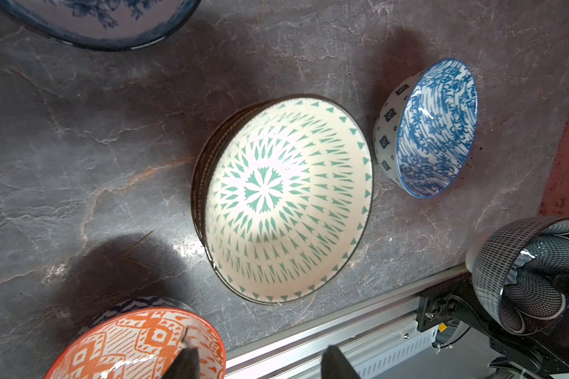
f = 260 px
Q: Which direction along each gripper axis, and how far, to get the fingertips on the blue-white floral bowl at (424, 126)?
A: right by 18.5 cm / up by 3.5 cm / forward by 24.0 cm
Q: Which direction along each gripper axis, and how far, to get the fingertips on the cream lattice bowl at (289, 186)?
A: right by 2.4 cm / up by 1.2 cm / forward by 12.7 cm
